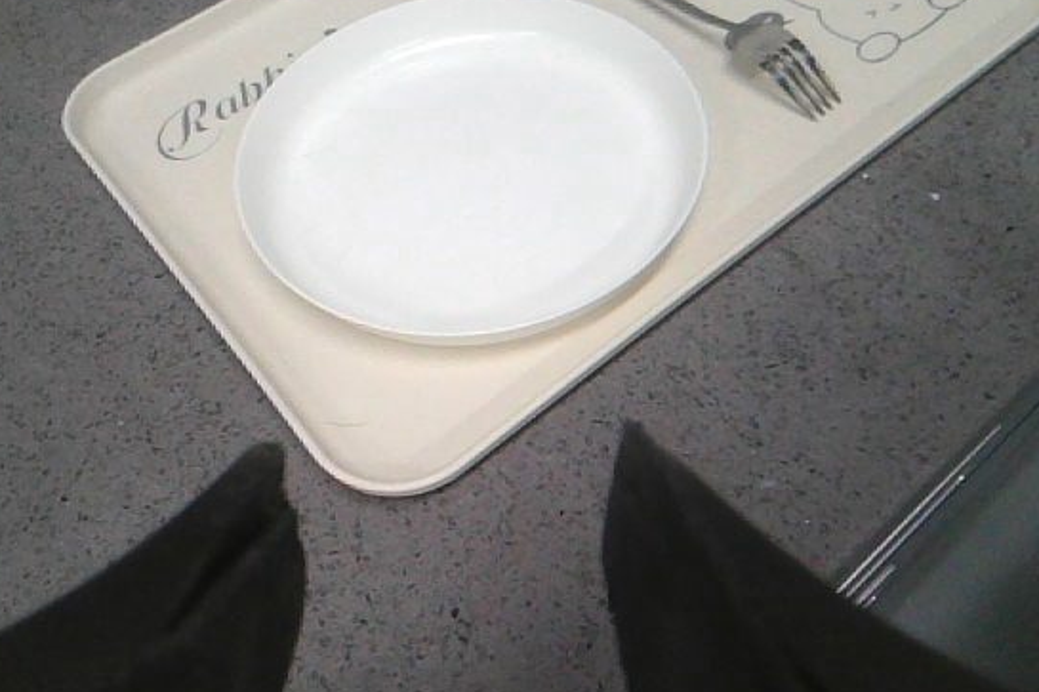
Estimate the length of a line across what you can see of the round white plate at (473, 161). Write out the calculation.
Actual size ≈ 18.1 cm
Edges: (237, 166), (704, 166)
Size in pixels = 704 - 237 = 467 px
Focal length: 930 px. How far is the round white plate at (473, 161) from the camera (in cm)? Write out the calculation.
Depth = focal length × actual size / size in pixels = 930 × 18.1 / 467 = 36.0 cm
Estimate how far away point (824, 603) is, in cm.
8.1
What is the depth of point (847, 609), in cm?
8.1
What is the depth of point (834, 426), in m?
0.295
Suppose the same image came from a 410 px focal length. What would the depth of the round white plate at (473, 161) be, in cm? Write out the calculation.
Depth = focal length × actual size / size in pixels = 410 × 18.1 / 467 = 15.9 cm
